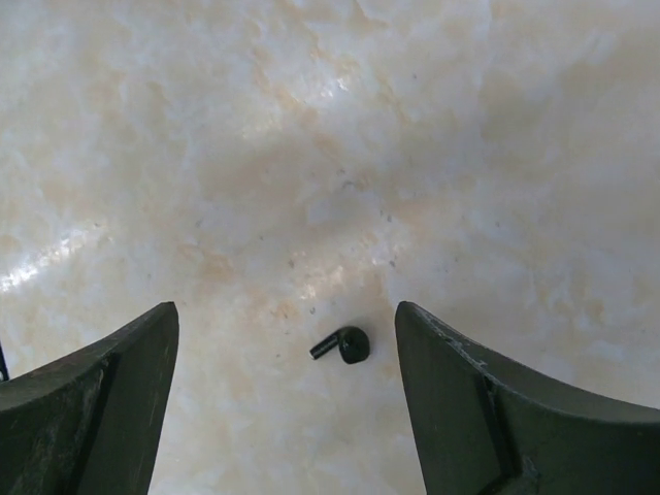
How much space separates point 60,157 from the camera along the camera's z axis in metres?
0.285

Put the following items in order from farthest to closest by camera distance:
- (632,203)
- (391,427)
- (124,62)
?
(124,62), (391,427), (632,203)

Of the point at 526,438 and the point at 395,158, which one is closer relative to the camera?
the point at 526,438

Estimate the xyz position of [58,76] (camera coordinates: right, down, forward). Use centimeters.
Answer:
(-18.5, -11.6, 29.0)

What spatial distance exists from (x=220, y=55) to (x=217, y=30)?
0.016 meters

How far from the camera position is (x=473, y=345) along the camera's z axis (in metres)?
0.107

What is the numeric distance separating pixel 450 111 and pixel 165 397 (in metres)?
0.176

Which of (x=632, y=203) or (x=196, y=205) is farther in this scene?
(x=196, y=205)

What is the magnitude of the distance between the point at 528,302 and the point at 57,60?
325 millimetres

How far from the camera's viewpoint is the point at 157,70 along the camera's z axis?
26.6 centimetres

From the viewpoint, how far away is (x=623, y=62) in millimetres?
198

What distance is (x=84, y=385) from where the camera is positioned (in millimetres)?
78

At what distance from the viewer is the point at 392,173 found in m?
0.223

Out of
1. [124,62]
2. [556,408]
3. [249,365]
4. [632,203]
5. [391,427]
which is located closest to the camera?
[556,408]

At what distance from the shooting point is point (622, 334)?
193 millimetres

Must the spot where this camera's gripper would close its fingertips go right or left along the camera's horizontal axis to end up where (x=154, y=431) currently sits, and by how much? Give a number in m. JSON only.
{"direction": "left", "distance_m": 0.034}

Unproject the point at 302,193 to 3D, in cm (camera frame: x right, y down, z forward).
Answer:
(-1.5, -2.9, 23.5)

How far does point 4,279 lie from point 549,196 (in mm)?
339

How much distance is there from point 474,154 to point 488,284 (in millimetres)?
61

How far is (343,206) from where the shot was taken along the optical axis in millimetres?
229

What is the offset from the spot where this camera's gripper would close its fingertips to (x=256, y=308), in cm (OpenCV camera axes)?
(-2.6, 1.2, 9.1)

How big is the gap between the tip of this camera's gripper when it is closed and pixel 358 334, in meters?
0.078

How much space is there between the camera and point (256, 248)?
9.50 inches

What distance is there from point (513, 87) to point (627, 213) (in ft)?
0.242

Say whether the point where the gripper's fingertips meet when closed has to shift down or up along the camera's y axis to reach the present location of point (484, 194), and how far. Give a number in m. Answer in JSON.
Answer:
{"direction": "up", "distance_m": 0.046}

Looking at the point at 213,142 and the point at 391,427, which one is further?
the point at 213,142

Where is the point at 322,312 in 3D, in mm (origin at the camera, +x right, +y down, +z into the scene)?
(-4, 33, 229)
